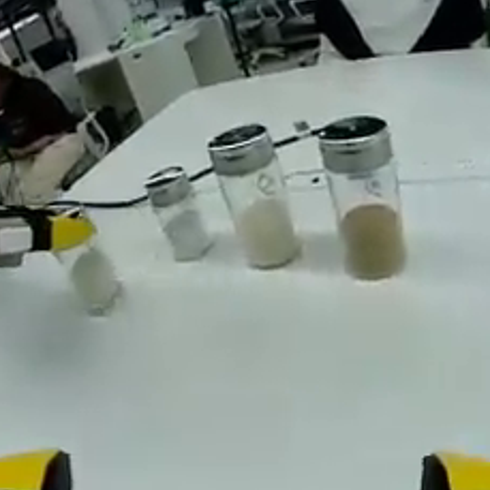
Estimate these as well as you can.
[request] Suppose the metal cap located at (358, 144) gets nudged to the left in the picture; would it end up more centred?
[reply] yes
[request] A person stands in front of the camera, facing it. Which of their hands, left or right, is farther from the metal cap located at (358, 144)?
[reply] right
